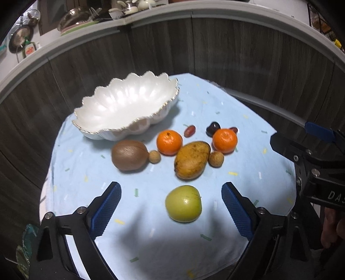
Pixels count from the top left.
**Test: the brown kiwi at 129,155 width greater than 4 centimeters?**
yes

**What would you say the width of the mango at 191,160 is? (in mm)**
46 millimeters

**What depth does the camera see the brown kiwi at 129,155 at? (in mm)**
197 millimeters

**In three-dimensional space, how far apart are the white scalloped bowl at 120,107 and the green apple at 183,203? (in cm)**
33.8 centimeters

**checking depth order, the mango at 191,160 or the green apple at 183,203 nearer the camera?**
the green apple

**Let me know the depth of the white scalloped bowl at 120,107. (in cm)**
37.0 centimeters

